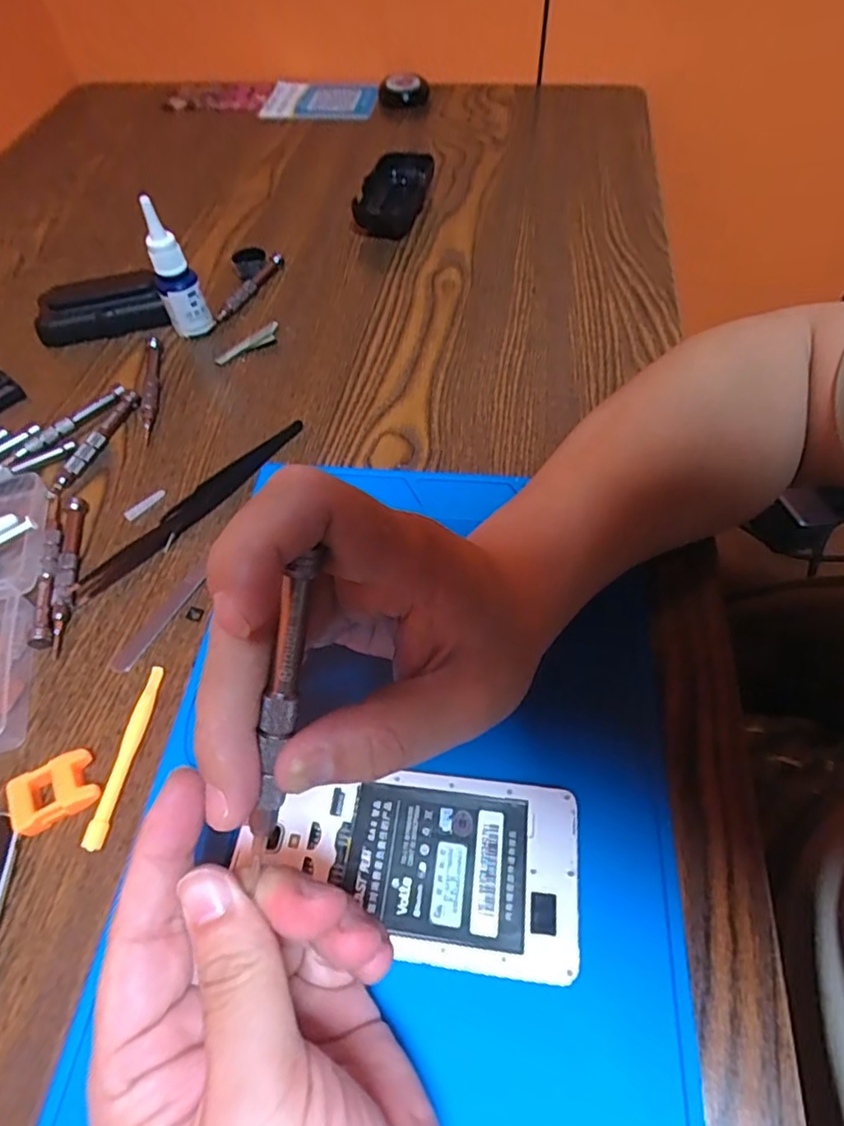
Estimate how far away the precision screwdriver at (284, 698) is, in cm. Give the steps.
Edge pixels: (307, 554), (247, 893)
Real size across the line of sight ≈ 9.1 cm
Size in the image = √((307 - 247)² + (893 - 554)²) = 344 px
Focal length ≈ 600 px
Depth = focal length · real size / size in the image = 600 · 9.1 / 344 = 15.9 cm
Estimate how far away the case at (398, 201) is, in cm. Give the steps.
Edge pixels: (415, 152), (370, 237)
Real size across the line of sight ≈ 8.8 cm
Size in the image = √((415 - 370)² + (237 - 152)²) = 96 px
Depth = focal length · real size / size in the image = 600 · 8.8 / 96 = 55.0 cm
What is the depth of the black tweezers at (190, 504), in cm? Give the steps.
Edge pixels: (77, 599), (302, 422)
Real size across the line of sight ≈ 17.4 cm
Size in the image = √((302 - 77)² + (599 - 422)²) = 286 px
Depth = focal length · real size / size in the image = 600 · 17.4 / 286 = 36.5 cm
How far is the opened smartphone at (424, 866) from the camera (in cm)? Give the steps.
Edge pixels: (266, 853), (578, 892)
Real size across the line of sight ≈ 13.1 cm
Size in the image = √((578 - 266)² + (892 - 853)²) = 314 px
Depth = focal length · real size / size in the image = 600 · 13.1 / 314 = 25.0 cm
